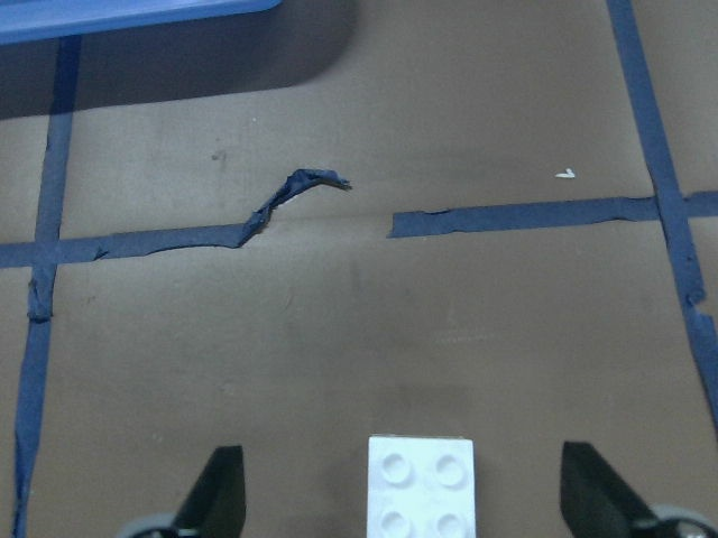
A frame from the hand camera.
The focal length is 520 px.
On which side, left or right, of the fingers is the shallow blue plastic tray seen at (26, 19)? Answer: It's left for the shallow blue plastic tray seen at (26, 19).
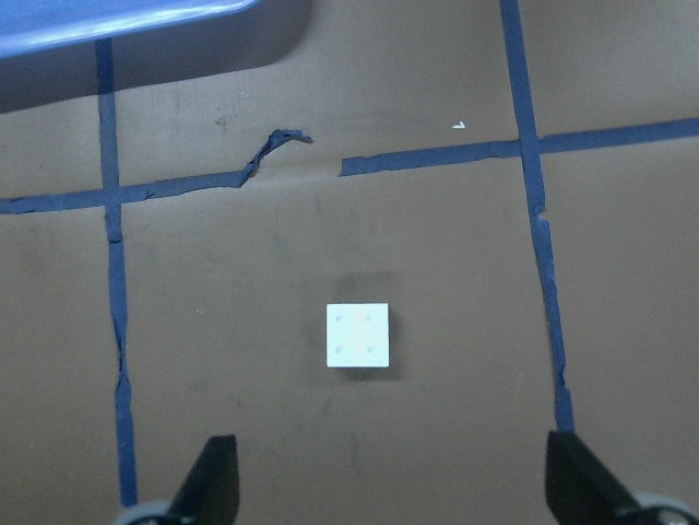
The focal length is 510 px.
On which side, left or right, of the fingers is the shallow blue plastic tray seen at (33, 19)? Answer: It's left for the shallow blue plastic tray seen at (33, 19).
